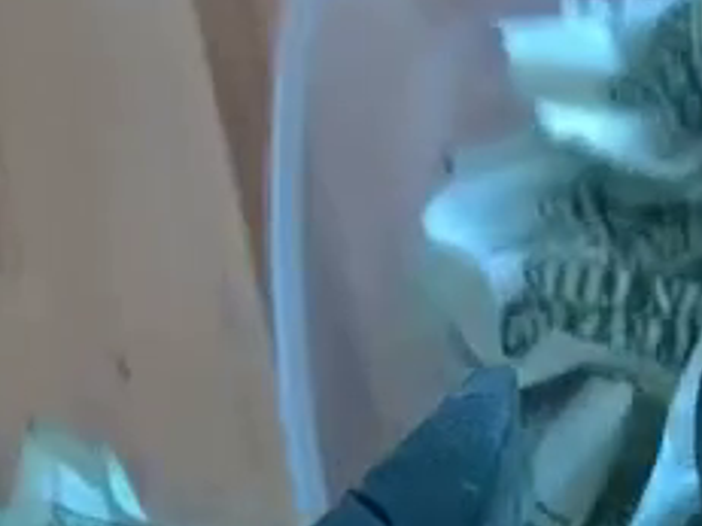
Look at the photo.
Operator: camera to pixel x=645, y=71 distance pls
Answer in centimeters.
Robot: approx. 13.7 centimeters
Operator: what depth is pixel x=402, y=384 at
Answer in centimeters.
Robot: approx. 17.8 centimeters
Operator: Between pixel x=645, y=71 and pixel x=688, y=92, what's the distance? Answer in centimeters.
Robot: approx. 0.7 centimeters
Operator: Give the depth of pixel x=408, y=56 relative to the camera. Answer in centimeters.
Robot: approx. 18.9 centimeters
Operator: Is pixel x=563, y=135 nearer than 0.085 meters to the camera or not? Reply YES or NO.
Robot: NO
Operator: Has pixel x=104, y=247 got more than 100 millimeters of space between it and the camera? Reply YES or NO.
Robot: YES
